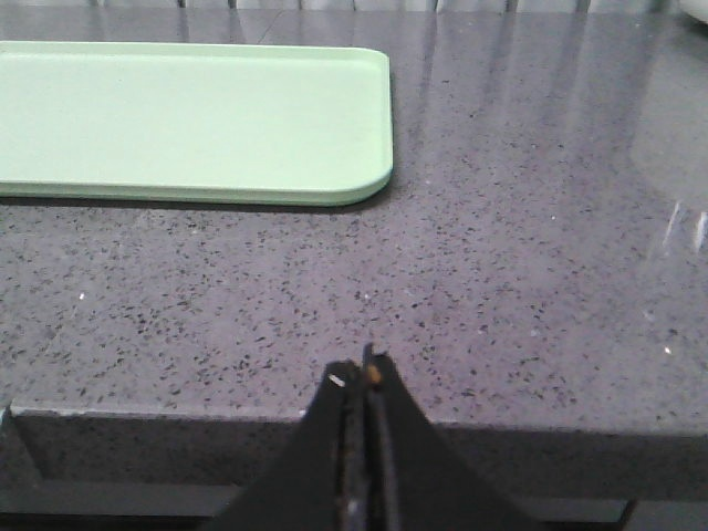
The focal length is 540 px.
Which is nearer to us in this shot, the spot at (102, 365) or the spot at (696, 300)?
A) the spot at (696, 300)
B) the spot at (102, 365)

B) the spot at (102, 365)

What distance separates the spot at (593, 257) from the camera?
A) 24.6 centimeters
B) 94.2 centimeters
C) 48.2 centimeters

A) 24.6 centimeters

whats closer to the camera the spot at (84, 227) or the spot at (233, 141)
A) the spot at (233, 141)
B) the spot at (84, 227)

B) the spot at (84, 227)

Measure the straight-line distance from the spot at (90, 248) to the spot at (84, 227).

2.0 centimeters

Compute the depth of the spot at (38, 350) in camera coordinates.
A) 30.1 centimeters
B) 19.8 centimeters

B) 19.8 centimeters

